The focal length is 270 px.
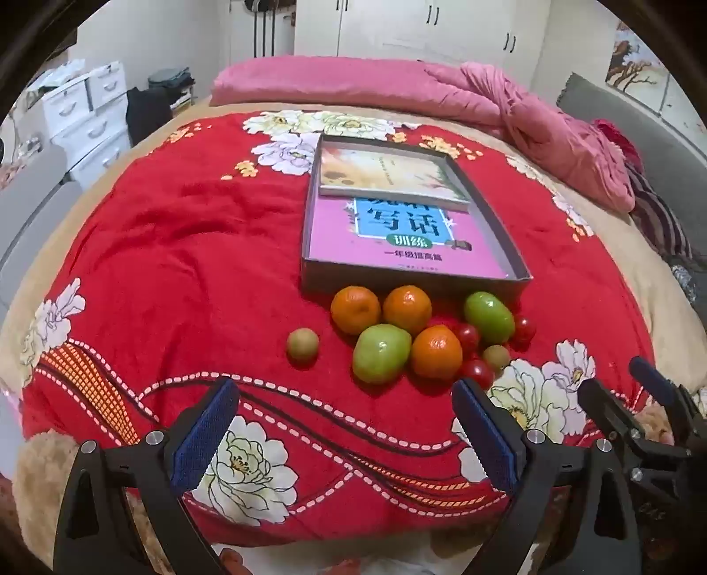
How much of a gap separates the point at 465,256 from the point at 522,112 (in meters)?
0.630

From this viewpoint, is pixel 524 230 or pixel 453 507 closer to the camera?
pixel 453 507

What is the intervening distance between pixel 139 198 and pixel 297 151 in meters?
0.254

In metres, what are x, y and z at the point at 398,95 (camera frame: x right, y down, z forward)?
(0.143, -0.591, 0.604)

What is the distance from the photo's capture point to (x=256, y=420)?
0.562ft

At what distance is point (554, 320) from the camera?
242 millimetres

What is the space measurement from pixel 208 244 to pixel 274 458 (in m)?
0.221

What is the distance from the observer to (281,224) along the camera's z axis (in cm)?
28.2

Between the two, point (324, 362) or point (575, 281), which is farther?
point (575, 281)

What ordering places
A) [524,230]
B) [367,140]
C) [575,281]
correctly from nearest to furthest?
[575,281] → [524,230] → [367,140]

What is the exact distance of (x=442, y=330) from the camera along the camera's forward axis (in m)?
0.200

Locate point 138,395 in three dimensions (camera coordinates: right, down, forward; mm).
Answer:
(-163, 71, 156)

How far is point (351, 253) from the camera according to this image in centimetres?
26.0

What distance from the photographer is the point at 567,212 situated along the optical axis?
1.276ft

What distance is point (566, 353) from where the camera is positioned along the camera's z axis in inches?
8.45

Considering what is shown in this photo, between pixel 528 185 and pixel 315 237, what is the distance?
456 mm

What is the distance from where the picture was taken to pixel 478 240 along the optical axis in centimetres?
30.5

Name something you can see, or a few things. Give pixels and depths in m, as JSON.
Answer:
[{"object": "pink duvet", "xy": [530, 110], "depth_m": 0.474}, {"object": "red floral blanket", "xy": [176, 265], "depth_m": 0.230}, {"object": "shallow grey box", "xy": [522, 265], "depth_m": 0.246}]
